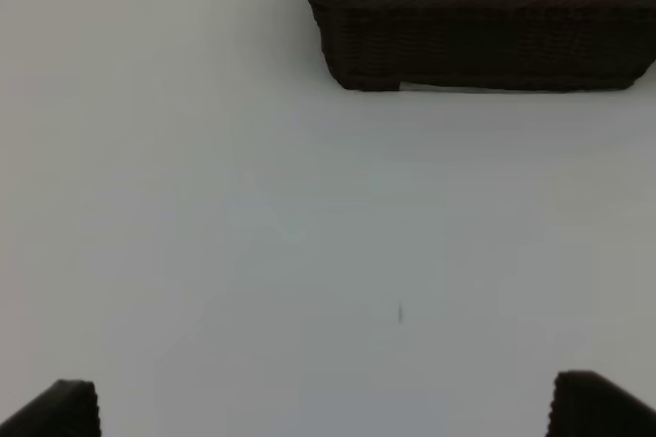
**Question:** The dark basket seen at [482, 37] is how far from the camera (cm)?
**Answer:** 47.1 cm

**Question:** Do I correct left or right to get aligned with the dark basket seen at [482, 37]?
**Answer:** Right

